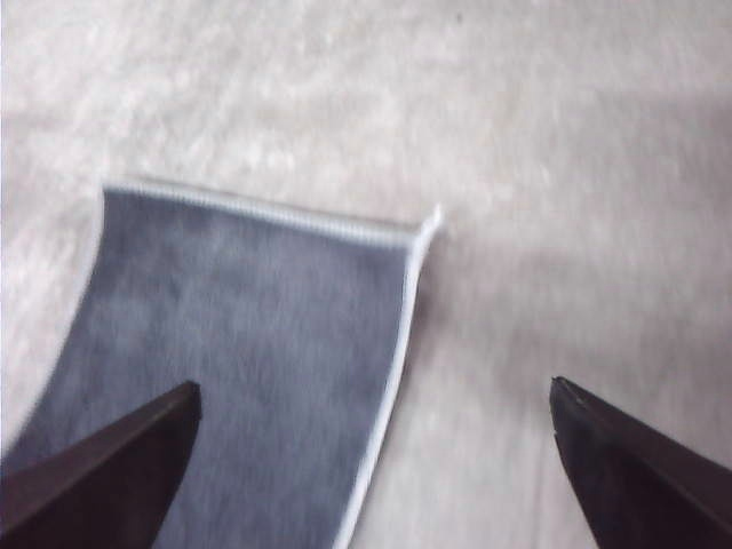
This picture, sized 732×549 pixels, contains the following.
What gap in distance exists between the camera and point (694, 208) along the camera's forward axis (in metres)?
0.180

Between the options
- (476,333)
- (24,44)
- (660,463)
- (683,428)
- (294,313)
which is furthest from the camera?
(24,44)

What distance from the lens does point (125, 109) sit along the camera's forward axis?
406 millimetres

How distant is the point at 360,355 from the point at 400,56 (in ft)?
0.519

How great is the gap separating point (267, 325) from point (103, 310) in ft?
0.463

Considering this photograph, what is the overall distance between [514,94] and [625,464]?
18.0 cm

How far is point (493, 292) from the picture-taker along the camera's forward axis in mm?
208

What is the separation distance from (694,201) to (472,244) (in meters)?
0.080

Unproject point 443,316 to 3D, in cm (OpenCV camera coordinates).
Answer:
(2.8, 1.8, 21.6)

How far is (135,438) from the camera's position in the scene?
3.74 inches

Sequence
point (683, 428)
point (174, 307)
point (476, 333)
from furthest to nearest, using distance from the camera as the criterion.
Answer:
point (174, 307), point (476, 333), point (683, 428)

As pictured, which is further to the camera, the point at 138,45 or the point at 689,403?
the point at 138,45

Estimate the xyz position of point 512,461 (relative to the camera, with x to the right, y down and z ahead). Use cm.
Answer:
(4.9, 6.7, 18.5)

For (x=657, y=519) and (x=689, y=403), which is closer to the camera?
(x=657, y=519)

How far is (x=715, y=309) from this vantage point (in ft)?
0.552

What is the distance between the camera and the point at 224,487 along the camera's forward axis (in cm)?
24.4

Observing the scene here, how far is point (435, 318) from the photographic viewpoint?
0.217 m

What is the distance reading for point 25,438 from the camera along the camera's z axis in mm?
323

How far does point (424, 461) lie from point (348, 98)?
0.190 metres

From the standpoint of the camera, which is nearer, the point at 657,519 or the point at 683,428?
the point at 657,519

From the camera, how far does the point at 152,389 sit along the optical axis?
28.8 cm

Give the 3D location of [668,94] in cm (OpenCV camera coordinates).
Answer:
(11.1, -6.8, 19.7)

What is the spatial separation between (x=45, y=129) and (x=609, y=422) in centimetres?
53.0
